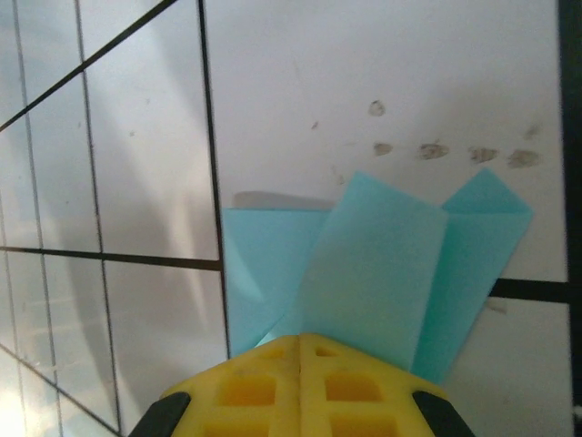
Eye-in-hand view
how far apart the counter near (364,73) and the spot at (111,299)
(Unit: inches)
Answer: 7
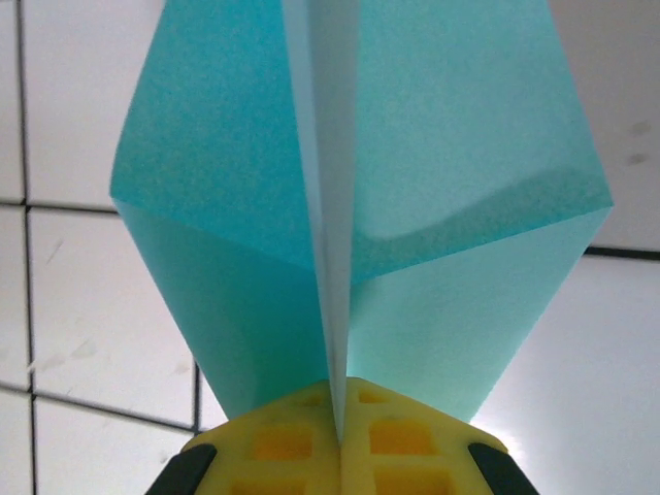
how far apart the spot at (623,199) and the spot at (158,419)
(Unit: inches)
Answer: 8
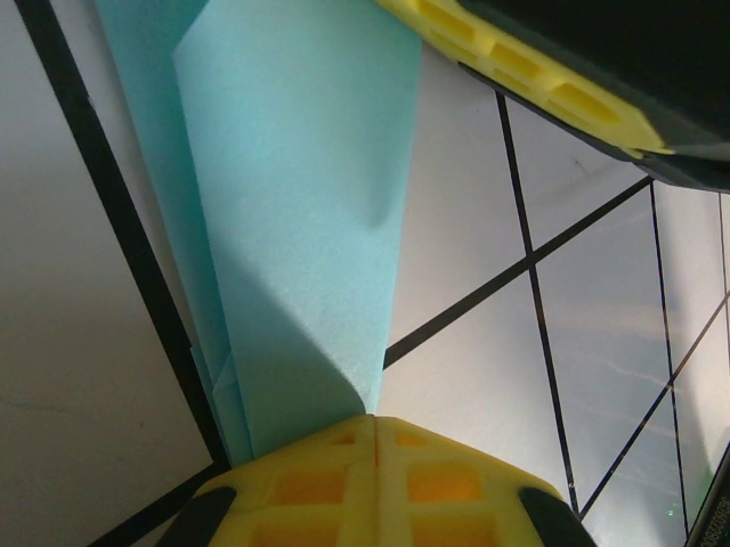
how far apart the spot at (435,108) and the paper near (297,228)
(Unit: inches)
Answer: 2
